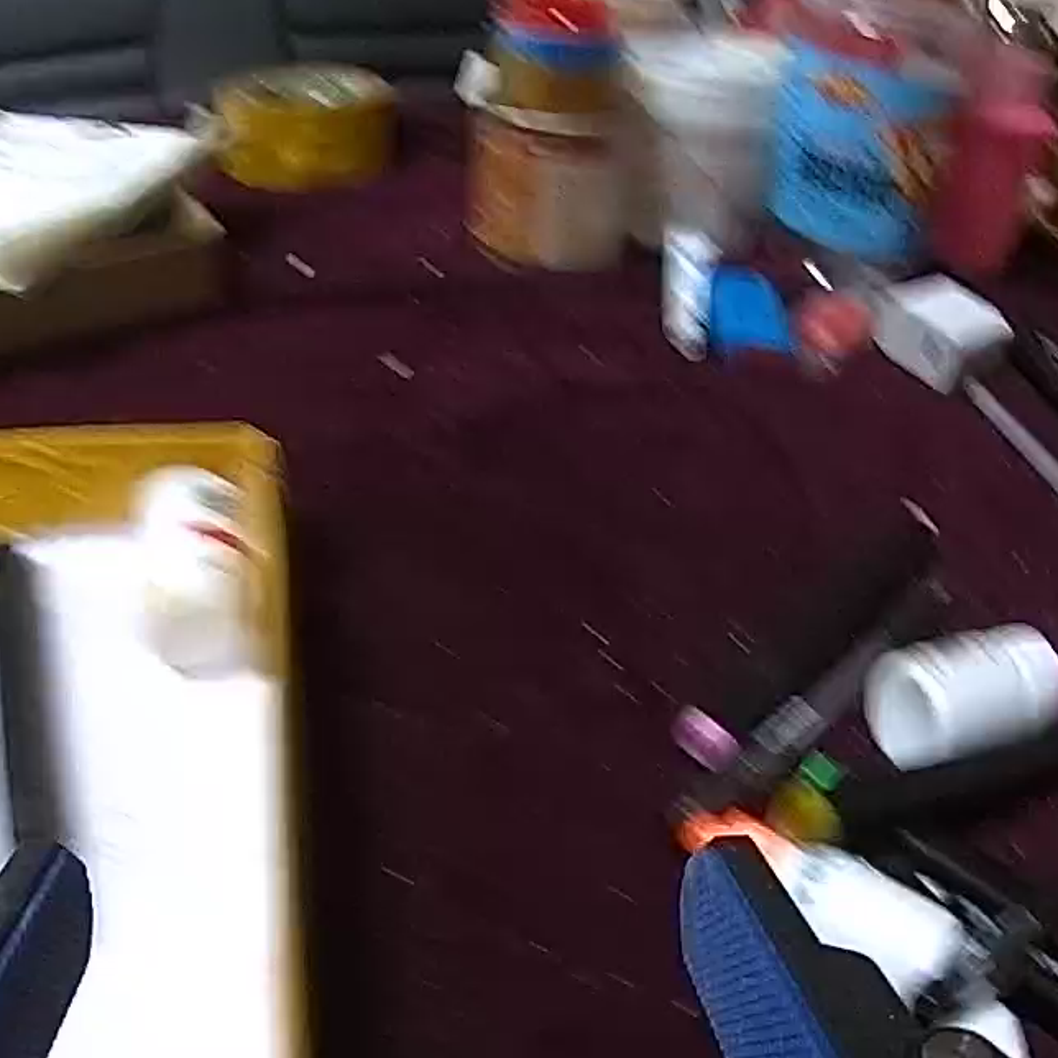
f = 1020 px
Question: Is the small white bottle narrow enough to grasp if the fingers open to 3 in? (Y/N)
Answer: Y.

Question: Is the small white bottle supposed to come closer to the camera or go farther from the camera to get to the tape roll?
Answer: Farther.

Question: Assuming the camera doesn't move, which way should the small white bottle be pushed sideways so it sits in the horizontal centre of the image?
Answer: Right.

